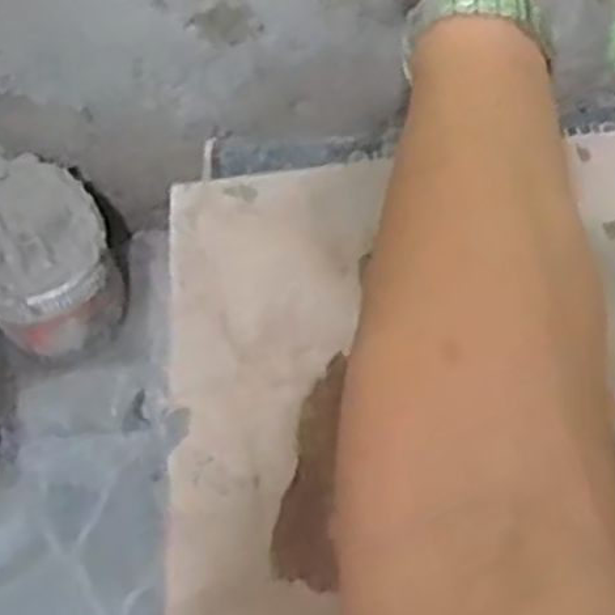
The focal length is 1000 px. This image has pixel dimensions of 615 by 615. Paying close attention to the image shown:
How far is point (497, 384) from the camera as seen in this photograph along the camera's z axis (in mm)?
277

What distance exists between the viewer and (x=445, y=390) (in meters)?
0.274

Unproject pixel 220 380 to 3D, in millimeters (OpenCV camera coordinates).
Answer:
(-35, 30, 440)

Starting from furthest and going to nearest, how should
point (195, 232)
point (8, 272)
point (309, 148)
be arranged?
point (8, 272)
point (309, 148)
point (195, 232)

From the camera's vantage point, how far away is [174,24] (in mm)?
639

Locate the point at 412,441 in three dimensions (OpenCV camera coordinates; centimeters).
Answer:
(2.8, 3.5, 26.8)

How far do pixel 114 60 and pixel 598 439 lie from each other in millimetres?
489

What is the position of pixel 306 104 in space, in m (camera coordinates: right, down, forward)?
(0.000, -0.141, 0.687)

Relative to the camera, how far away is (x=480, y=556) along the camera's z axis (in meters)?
0.246

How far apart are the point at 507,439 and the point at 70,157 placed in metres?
0.528

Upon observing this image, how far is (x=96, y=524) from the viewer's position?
28.08 inches

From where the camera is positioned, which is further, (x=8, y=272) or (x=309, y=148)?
(x=8, y=272)

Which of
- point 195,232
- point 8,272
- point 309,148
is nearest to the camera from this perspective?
point 195,232

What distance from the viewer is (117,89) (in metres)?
0.691

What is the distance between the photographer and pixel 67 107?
699 millimetres

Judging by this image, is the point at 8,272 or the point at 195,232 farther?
the point at 8,272

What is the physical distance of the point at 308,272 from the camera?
0.466m

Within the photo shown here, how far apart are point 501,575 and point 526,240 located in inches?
4.07

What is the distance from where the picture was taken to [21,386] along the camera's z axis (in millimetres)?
781

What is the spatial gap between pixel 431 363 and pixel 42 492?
0.511 m

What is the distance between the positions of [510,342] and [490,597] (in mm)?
76

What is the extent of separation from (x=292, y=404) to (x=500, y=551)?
7.71 inches
